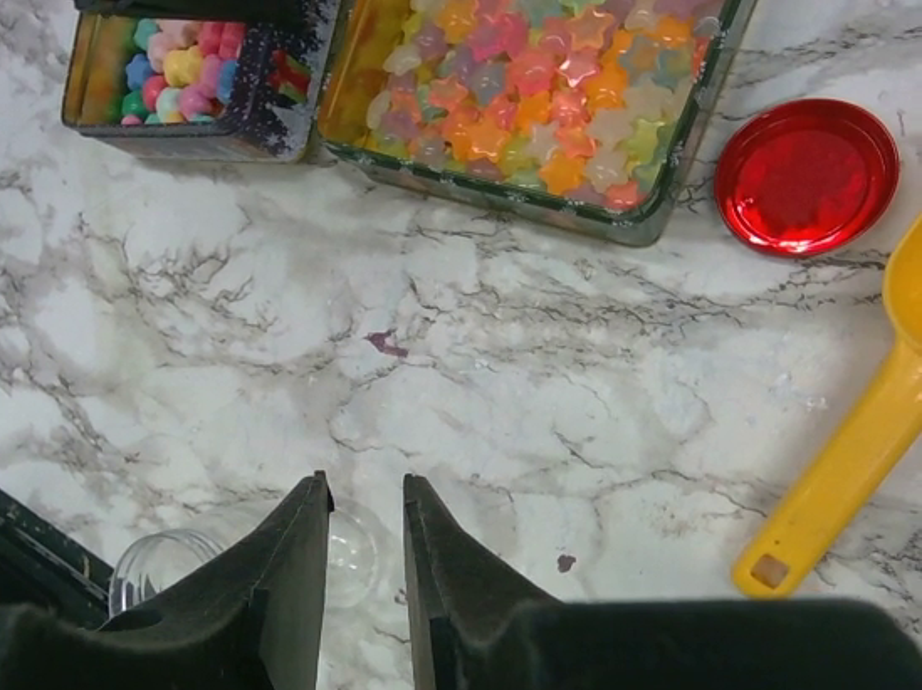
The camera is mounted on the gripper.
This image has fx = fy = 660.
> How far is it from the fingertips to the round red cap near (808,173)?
24.9 centimeters
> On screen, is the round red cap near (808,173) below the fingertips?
No
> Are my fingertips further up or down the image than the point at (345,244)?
Down
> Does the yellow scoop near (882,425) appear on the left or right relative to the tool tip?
Right
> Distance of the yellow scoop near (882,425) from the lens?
23.1 centimeters
